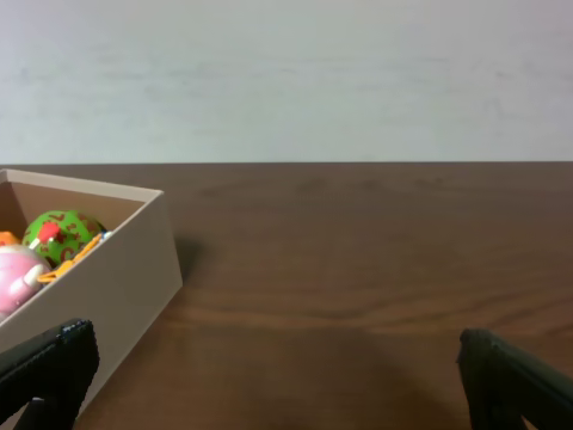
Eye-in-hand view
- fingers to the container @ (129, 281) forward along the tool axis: 17.9 cm
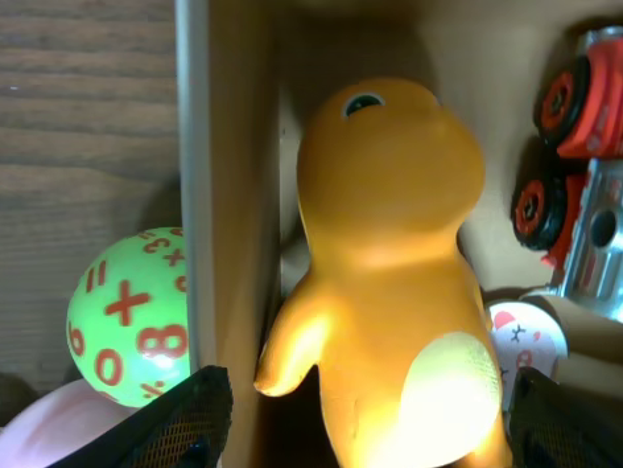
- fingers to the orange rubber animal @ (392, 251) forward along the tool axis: 3.9 cm
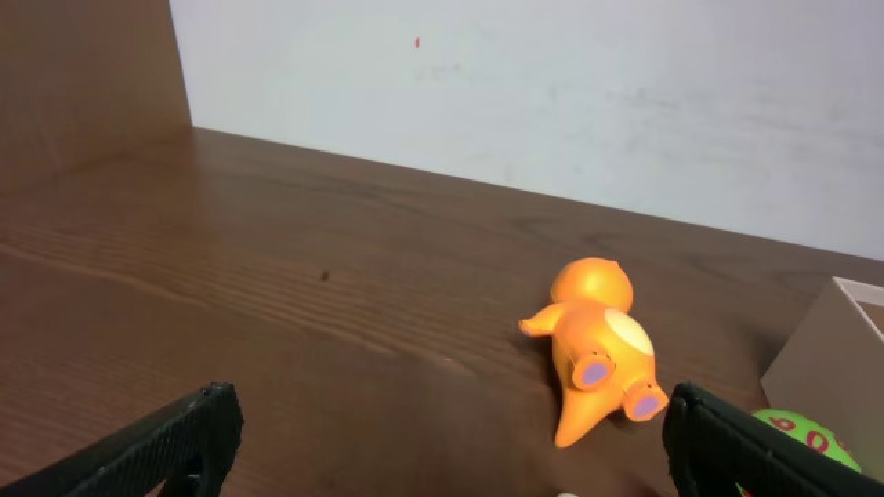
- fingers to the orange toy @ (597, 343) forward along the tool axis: 14.9 cm
